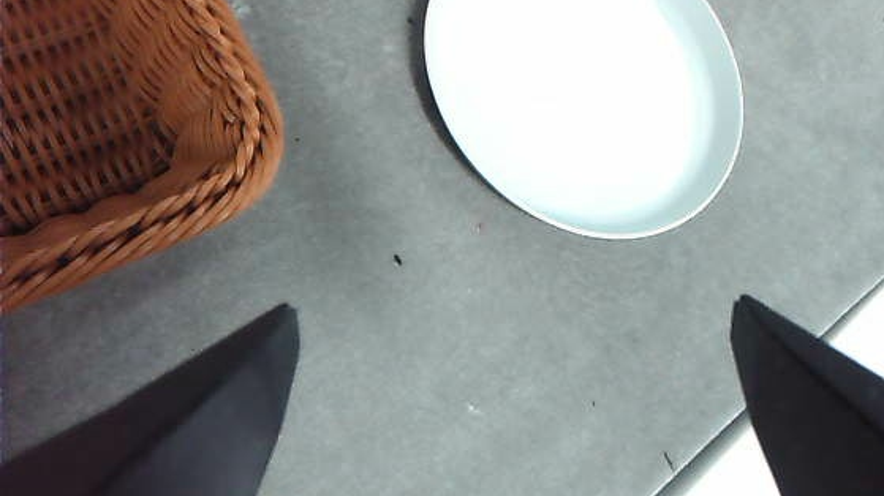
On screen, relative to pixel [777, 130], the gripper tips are lower.
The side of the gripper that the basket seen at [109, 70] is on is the left.
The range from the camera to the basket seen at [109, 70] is 29.7 centimeters.
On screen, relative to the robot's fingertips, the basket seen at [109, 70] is higher.
